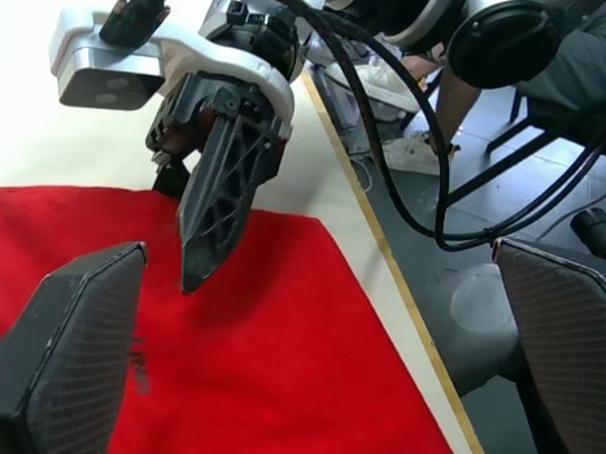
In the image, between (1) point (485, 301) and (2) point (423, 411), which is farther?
(1) point (485, 301)

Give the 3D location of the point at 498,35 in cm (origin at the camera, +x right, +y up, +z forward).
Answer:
(10.8, 10.6, 28.7)

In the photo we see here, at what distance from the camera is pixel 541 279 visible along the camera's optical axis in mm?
88

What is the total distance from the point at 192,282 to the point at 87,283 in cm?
13.0

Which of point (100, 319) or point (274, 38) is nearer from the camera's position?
point (100, 319)

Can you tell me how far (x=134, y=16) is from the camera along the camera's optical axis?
0.621 ft

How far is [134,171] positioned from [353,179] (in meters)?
0.14

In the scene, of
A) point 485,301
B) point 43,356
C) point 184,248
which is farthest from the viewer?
point 485,301

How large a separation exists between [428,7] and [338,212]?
125 millimetres

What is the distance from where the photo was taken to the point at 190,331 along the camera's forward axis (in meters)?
0.22

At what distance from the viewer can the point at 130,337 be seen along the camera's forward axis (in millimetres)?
91

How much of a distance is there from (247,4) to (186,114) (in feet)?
0.21

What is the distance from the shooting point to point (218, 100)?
0.21 m

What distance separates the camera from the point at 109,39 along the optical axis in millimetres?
197

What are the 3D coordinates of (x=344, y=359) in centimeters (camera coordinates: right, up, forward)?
(1.7, -5.7, 22.5)

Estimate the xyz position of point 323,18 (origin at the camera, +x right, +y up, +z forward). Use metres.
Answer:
(0.009, 0.093, 0.226)

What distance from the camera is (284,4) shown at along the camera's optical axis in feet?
0.72

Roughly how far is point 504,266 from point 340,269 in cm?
15.8

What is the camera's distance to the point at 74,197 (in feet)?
0.84

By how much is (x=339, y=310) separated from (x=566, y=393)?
162 mm

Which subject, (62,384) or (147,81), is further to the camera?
(147,81)

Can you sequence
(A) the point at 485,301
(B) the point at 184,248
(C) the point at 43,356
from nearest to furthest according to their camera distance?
(C) the point at 43,356 < (B) the point at 184,248 < (A) the point at 485,301

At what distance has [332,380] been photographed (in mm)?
217
